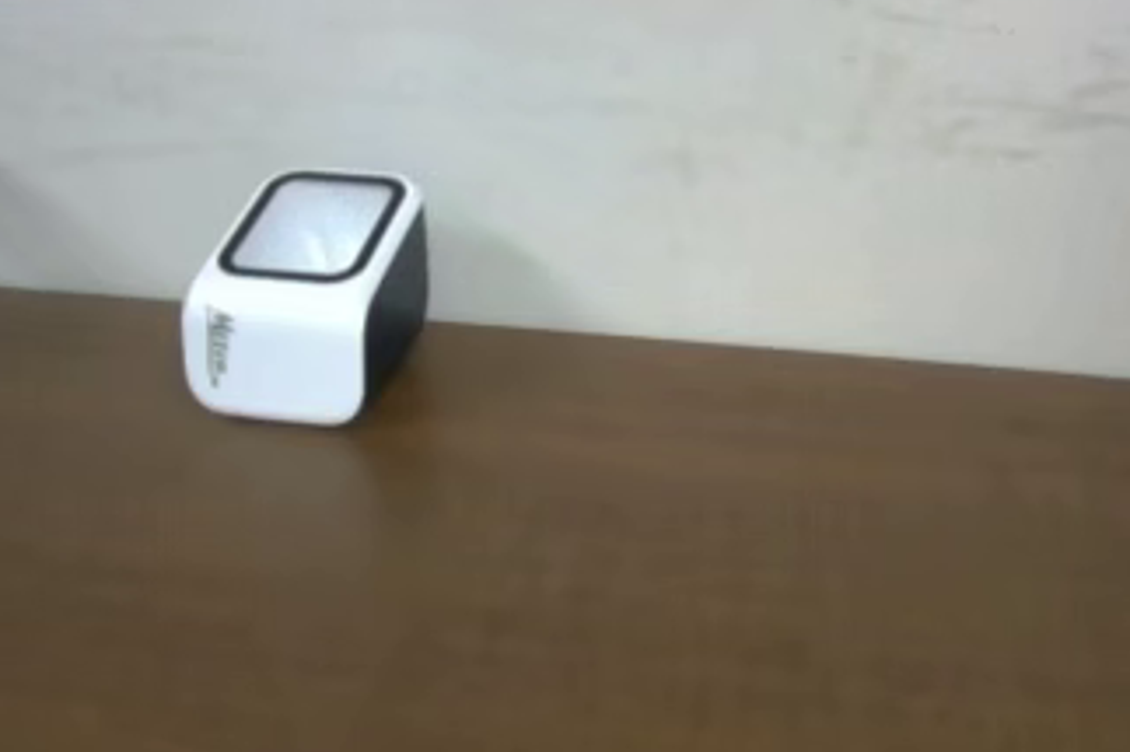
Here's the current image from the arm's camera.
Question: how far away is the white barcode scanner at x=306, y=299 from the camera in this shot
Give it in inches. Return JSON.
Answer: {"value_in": 20.2}

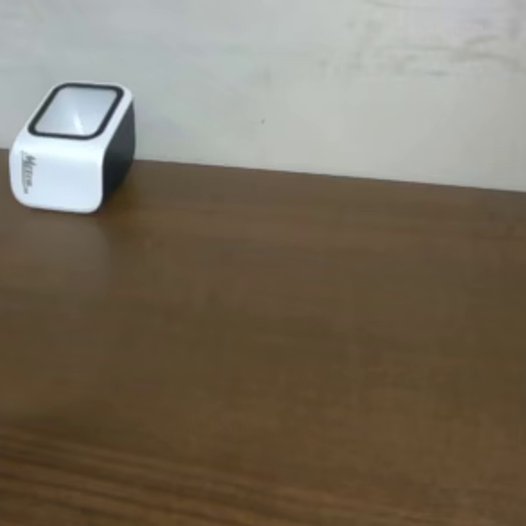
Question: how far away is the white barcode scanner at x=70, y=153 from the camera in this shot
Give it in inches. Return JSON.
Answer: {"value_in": 20.2}

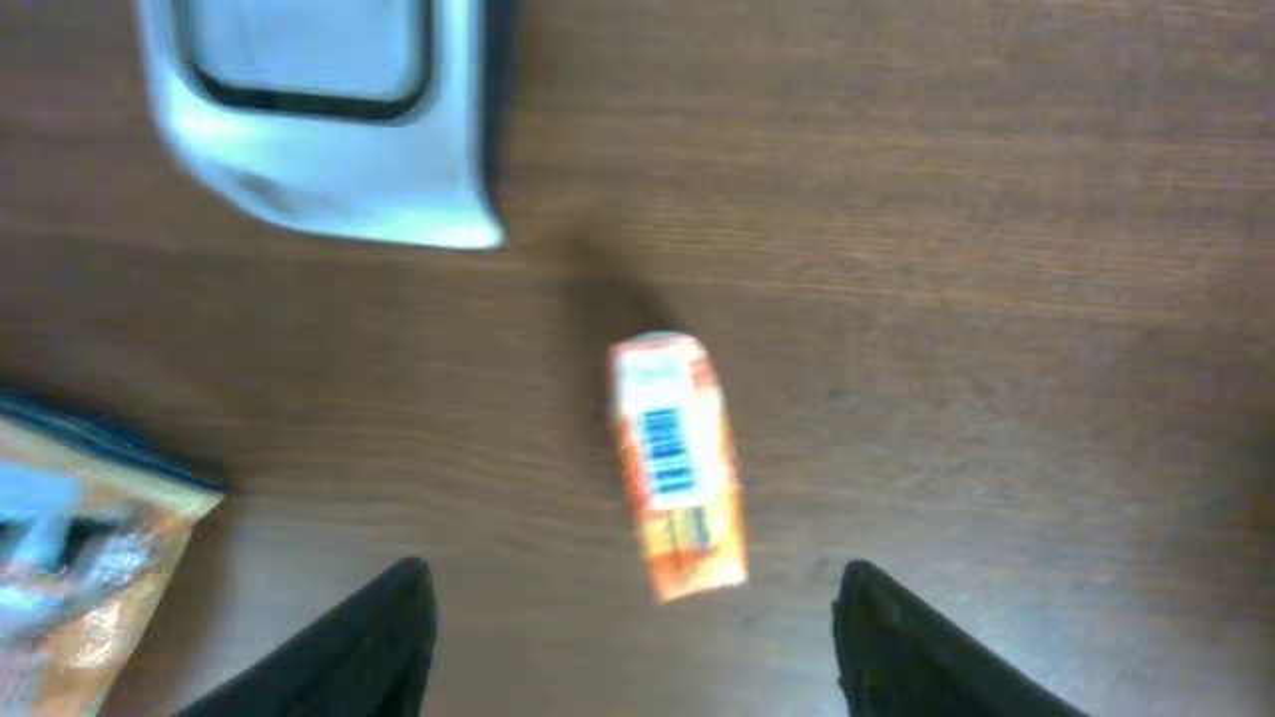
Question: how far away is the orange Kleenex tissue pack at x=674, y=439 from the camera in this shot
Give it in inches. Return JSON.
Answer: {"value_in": 7.2}

